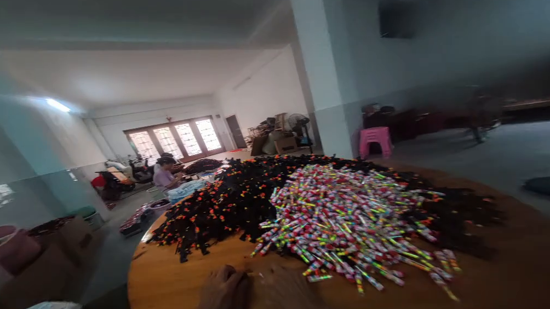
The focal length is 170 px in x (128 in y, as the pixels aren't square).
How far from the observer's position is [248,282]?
0.36 m

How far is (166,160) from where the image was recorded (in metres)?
2.27

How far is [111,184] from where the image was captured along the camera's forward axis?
14.801 feet

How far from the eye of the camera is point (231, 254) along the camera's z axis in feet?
1.50

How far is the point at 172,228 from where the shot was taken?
0.58 m

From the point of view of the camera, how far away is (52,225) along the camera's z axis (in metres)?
1.40

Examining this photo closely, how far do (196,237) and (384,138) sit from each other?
2.98 metres

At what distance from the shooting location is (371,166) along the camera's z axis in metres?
0.81

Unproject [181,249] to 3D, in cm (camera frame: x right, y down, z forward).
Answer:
(-30.0, 41.3, 47.8)

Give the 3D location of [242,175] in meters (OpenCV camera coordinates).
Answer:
(-0.131, 0.110, 0.657)

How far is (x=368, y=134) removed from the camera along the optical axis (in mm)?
3045

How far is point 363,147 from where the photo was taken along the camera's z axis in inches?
125.48

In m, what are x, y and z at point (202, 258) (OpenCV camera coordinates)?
(-0.211, 0.412, 0.449)
